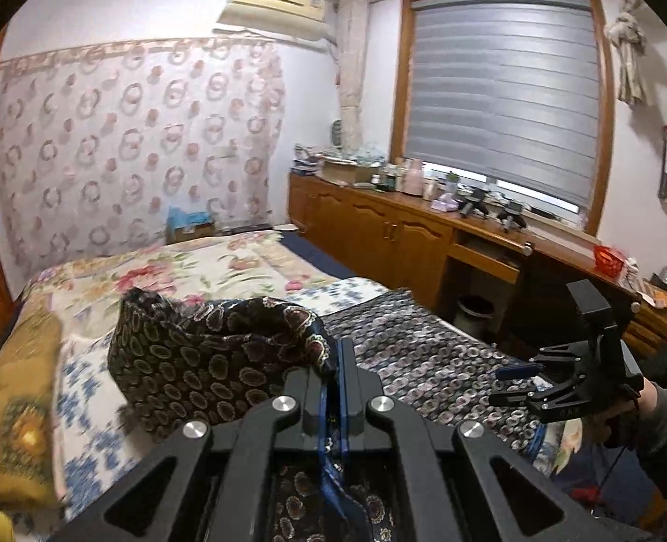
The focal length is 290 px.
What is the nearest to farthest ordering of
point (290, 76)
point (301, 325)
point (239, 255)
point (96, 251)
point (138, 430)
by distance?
point (301, 325), point (138, 430), point (239, 255), point (96, 251), point (290, 76)

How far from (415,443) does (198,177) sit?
2131 mm

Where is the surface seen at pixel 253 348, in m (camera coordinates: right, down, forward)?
(-0.037, 0.036, 0.128)

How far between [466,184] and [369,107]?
97.6 cm

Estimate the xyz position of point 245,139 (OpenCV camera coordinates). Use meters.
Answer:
(-0.647, -0.962, 1.901)

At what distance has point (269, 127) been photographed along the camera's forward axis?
1.97m

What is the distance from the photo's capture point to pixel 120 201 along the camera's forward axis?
1.50m

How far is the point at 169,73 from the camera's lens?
1.35 m

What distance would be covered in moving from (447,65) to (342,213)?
4.173 ft

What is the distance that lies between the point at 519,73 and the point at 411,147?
0.97m

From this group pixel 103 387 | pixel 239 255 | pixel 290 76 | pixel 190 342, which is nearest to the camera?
pixel 190 342

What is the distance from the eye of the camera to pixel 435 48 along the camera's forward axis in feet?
4.71

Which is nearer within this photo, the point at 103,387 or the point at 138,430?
the point at 138,430

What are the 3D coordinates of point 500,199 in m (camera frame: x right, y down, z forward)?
(0.954, -0.407, 1.423)

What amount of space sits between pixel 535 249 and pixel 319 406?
87.0 cm

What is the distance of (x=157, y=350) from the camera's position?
153mm

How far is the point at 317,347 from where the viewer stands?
0.11 meters

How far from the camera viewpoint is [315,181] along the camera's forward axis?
2.04 meters

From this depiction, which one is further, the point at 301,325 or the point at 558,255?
the point at 558,255

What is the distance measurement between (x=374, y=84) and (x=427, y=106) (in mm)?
490

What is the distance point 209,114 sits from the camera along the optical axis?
65.57 inches

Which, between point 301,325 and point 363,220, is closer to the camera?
point 301,325

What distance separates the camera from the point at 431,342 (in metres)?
0.40
